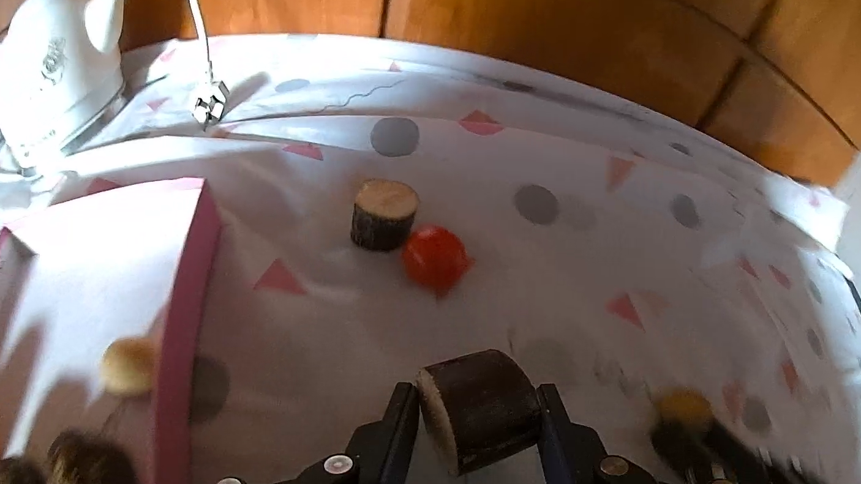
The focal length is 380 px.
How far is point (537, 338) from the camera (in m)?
0.180
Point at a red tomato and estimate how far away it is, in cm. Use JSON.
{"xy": [434, 255], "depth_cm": 16.9}
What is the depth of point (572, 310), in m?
0.195
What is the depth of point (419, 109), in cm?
26.6
